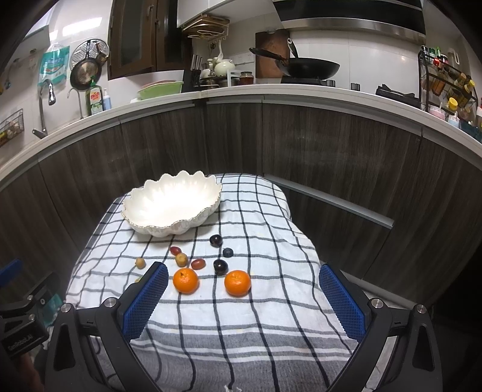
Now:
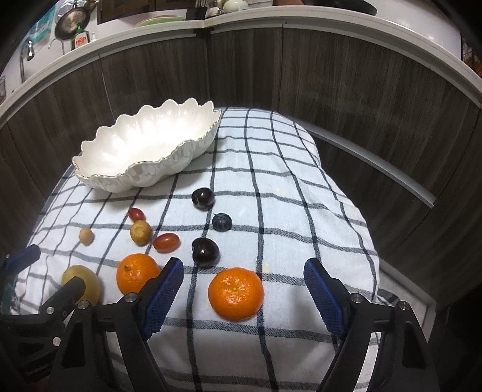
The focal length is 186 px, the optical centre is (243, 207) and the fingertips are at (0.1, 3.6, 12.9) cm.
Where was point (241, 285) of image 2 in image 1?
[239, 275]
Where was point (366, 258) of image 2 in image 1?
[308, 265]
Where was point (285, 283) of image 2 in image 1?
[262, 279]
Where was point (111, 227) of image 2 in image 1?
[158, 258]
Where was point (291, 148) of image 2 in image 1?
[268, 206]
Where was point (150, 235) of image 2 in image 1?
[187, 261]
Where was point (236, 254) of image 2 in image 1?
[236, 267]
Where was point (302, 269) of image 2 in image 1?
[271, 272]
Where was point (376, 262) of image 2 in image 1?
[315, 266]
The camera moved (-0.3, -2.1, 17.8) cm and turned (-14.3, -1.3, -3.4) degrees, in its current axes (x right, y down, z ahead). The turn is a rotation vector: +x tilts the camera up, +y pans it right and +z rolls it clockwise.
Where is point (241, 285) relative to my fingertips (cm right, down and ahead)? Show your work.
Match in image 1: (239, 275)
Lens distortion: small
Without the rotation = (239, 275) rotated by (14.3, 1.3, 3.4) degrees = (241, 226)
Disparity in y = 226 - 285 = -59 px
Pixels from centre = 226 - 207 = 19 px
Depth = (focal length * move down - pixels from centre * move ahead) / disparity = (186 * (-2.1) - 19 * 17.8) / (-59) = (-390.6 - 338.2) / (-59) = -728.8 / (-59) = 12.4 cm
Right of the camera ≈ -0.2 cm
Down from the camera ≈ 5.5 cm
From the fingertips = (right, down, depth) - fingertips = (-0.2, 5.5, 12.4) - (0.1, 3.6, 12.9) = (-0.3, 1.9, -0.5) cm
Between the fingers? maybe
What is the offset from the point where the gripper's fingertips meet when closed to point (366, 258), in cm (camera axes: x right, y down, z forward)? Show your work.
Match in image 1: (308, 265)
Lens distortion: too large to triangulate
Depth by eye ≈ 15.6 cm
Right of the camera ≈ 12.6 cm
Down from the camera ≈ 5.2 cm
From the fingertips = (right, down, depth) - fingertips = (12.6, 5.2, 15.6) - (0.1, 3.6, 12.9) = (12.5, 1.6, 2.7) cm
Between the fingers? no
